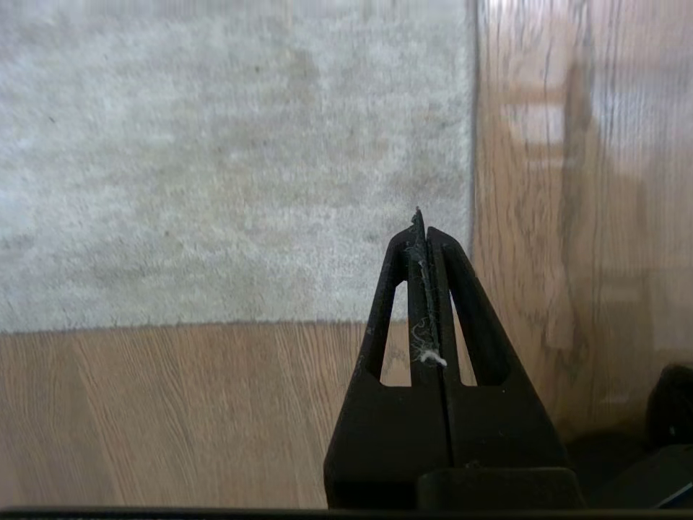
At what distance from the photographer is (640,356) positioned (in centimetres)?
52.2

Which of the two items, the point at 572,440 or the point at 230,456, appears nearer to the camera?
the point at 572,440

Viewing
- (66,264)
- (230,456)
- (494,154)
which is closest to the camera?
(494,154)

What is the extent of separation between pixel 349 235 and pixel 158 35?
26.9 centimetres

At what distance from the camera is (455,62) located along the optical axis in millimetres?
446

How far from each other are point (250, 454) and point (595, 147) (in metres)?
0.548

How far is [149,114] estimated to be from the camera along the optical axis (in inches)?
19.48

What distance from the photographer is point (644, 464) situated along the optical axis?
35.7 cm

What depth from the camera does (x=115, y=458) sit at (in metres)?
0.634

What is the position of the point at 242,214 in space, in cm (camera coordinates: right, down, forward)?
(-11.0, -4.9, 51.1)

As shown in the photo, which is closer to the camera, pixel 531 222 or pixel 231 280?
pixel 531 222

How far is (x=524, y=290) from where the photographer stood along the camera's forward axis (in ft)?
1.688

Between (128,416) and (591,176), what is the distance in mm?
623

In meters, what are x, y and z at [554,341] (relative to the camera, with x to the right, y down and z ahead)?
(0.243, 0.096, 0.527)

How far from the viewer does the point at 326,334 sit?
0.551 meters

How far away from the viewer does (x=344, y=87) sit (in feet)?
1.525

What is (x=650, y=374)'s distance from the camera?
527mm

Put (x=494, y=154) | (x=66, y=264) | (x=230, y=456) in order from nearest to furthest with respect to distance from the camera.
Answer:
(x=494, y=154), (x=66, y=264), (x=230, y=456)

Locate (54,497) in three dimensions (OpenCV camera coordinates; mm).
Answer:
(-396, 325, 660)

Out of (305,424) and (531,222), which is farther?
(305,424)

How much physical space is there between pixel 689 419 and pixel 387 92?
453 mm

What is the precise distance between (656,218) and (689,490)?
278 mm

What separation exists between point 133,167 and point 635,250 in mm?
549
